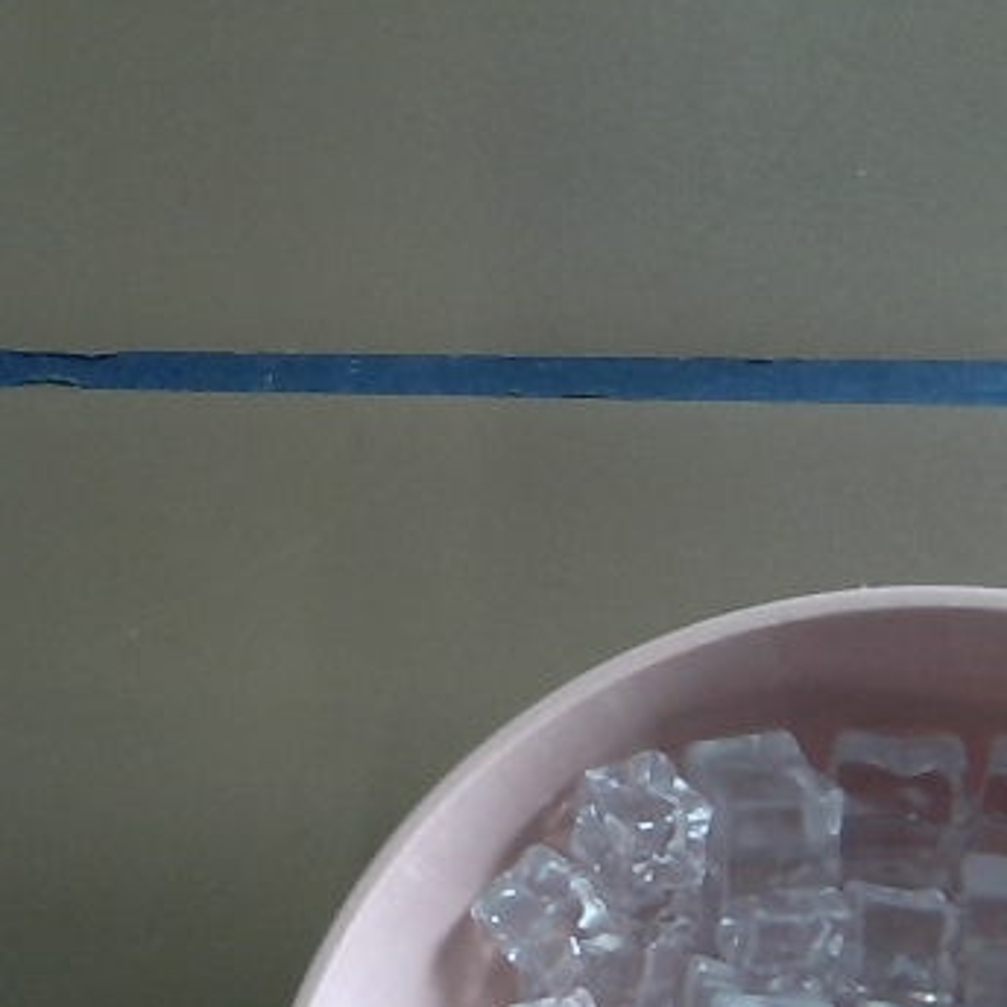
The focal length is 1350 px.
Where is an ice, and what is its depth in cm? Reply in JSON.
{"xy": [903, 932], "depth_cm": 23.7}
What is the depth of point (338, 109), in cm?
33.9
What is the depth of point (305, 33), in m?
0.34
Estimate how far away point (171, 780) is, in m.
0.32
